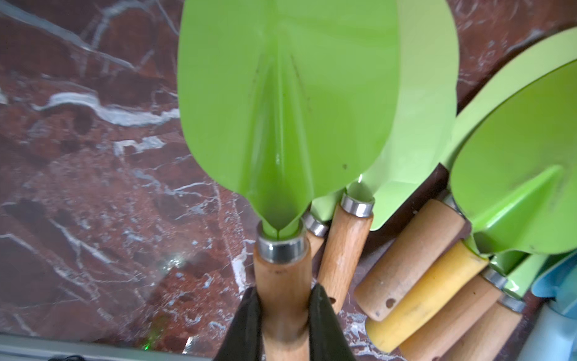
**Compared to point column 423, row 113, how much farther from the lens is point column 509, row 281? In cm, please. Roughly is fine.**
4

**From where this photo was taken, how far away is point column 65, row 242? In cm, please. Roughly is fine.**
17

**What's the distance between point column 448, row 307 and point column 404, row 148? In cm, please. Roughly is fine.**
11

**How far away does point column 404, row 148 sit from the point where this was shot? In cm, please. Roughly is fine.**
12

